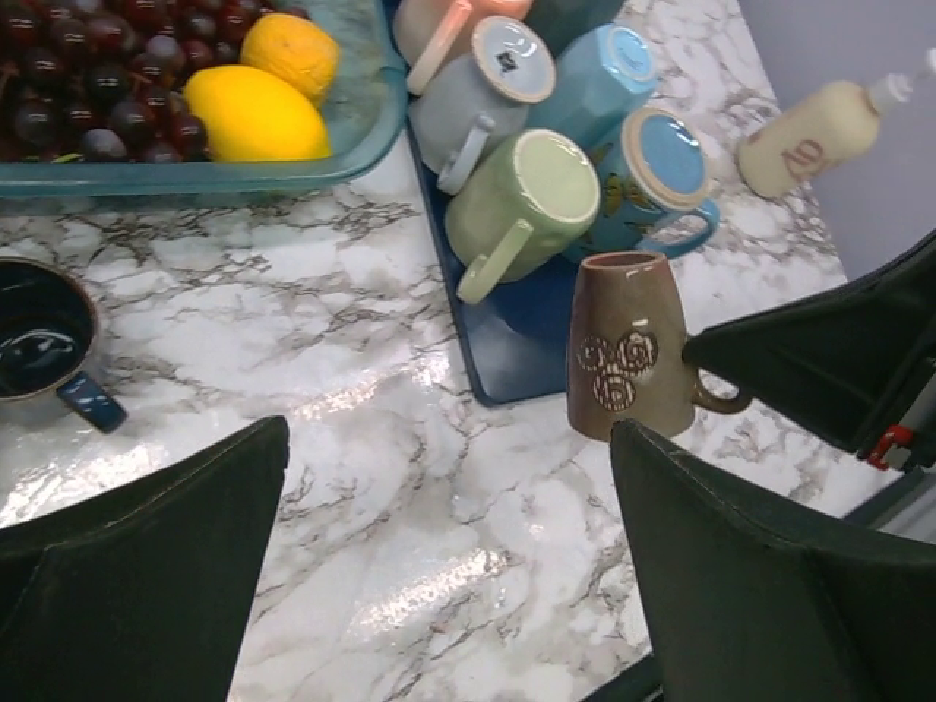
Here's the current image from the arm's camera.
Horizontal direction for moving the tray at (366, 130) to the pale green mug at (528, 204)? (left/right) right
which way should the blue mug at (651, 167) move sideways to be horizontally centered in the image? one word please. left
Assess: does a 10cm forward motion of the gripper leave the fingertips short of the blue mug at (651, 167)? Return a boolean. True
